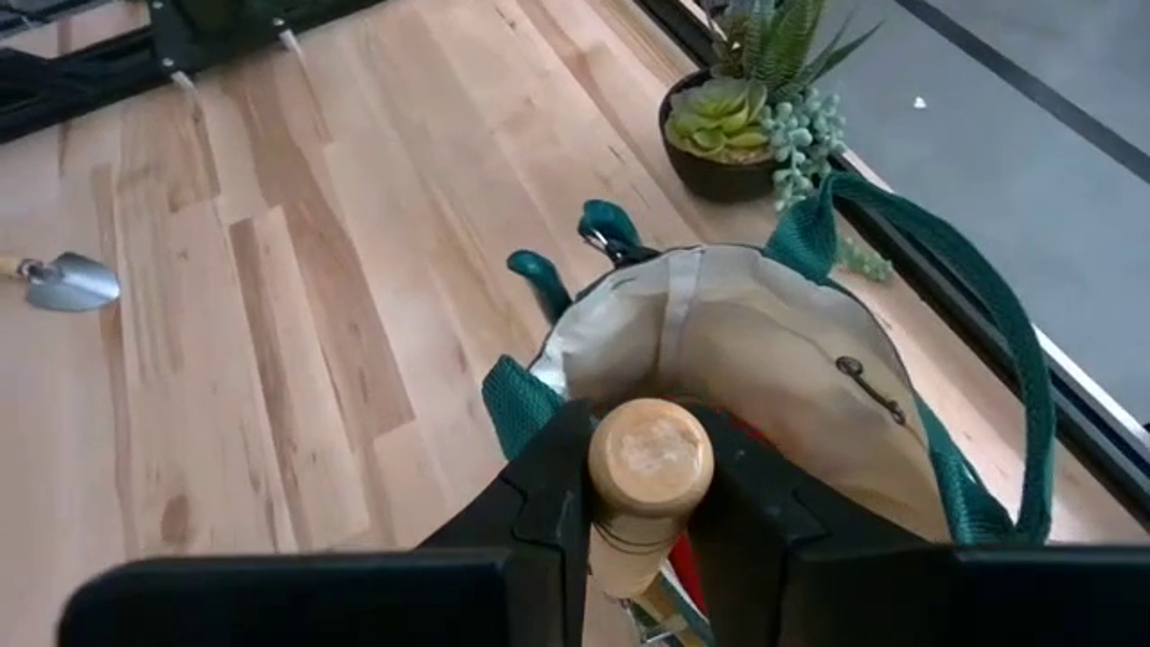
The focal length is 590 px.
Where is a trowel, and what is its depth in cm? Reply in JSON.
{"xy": [74, 284], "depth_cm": 43.7}
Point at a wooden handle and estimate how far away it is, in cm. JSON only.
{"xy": [649, 457], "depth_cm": 7.9}
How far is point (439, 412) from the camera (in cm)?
36.4
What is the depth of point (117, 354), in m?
0.409
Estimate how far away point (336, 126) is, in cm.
50.3
